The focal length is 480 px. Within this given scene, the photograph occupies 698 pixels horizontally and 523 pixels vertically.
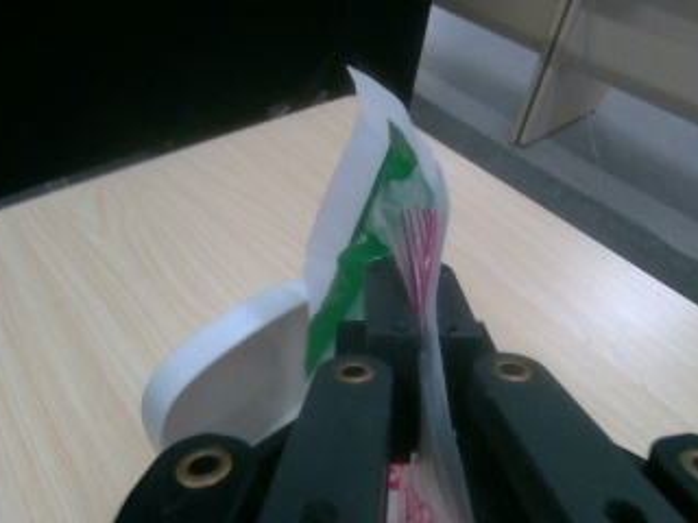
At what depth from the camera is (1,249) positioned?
386mm

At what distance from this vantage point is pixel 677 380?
13.59 inches

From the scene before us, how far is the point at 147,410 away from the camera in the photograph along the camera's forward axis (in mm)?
130

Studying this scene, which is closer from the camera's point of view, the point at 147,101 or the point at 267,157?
the point at 267,157

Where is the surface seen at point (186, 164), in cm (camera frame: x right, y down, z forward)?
(-16.3, -9.8, 48.0)

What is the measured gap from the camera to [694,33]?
1.261m

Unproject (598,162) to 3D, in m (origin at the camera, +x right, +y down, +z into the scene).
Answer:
(0.942, -0.374, 1.761)

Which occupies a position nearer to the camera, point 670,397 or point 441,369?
point 441,369

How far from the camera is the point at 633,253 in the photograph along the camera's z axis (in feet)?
4.670

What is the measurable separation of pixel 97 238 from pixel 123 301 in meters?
0.077

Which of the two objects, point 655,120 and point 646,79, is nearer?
point 646,79

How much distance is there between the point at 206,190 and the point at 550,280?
0.325m

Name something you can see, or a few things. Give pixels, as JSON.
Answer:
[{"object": "thin film", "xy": [378, 186]}]

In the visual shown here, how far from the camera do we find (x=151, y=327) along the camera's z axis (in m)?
0.345

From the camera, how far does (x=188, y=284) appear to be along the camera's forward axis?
375 millimetres

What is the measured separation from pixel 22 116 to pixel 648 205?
1747 mm

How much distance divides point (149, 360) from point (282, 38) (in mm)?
781

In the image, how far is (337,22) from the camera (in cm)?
102.6
